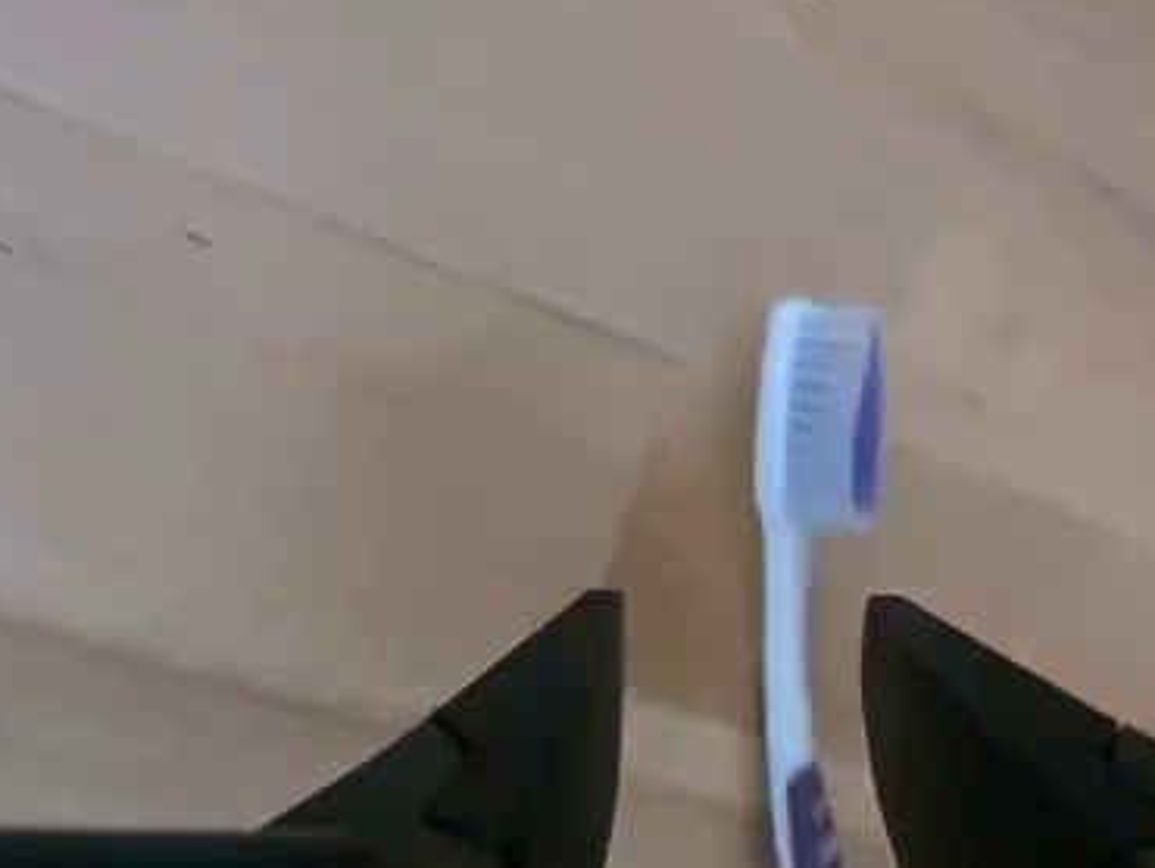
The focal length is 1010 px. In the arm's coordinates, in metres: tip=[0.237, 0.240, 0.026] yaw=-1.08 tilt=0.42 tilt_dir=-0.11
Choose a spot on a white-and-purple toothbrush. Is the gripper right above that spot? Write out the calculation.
White-and-purple toothbrush: at (800, 547)
Going straight down, the gripper lands at: (657, 592)
Error right in the image ≈ 0.021 m
Error up in the image ≈ 0.007 m
Image right, in the arm's axes = (cos(yaw), sin(yaw)) = (cos(-1.08), sin(-1.08)) = (0.471, -0.882)
Image up, in the arm's axes = (-sin(yaw), cos(yaw)) = (0.882, 0.471)
Move = error right · image right + error up · image up = 0.021 · (0.471, -0.882) + 0.007 · (0.882, 0.471) = (0.016, -0.015) m
Target = tip + move = (0.237, 0.240) + (0.016, -0.015) = (0.253, 0.225) m
Length of the move = √(0.016² + (-0.015)²) = 0.022 m
Lined up (within 0.02 m)? 0.022 ≥ 0.02, so no
